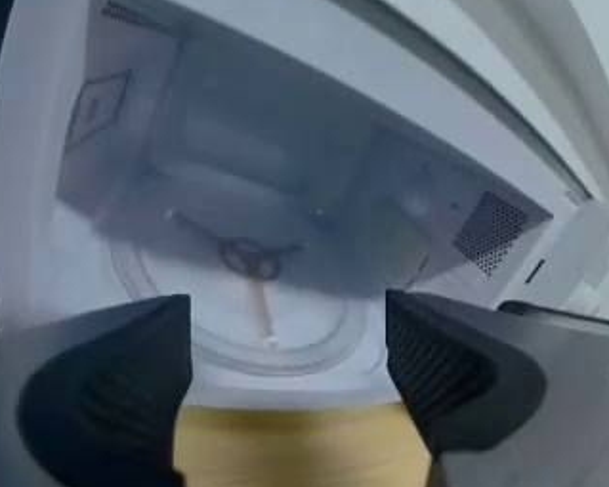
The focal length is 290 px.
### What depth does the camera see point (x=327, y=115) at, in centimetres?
Somewhere near 33.5 centimetres.

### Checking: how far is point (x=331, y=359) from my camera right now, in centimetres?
23.2 centimetres from the camera.

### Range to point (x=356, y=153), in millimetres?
377 millimetres from the camera.

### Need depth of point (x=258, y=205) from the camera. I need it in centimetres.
Looks like 36.6 centimetres.

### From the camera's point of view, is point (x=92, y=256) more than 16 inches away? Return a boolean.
false

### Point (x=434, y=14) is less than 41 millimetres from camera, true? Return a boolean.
false

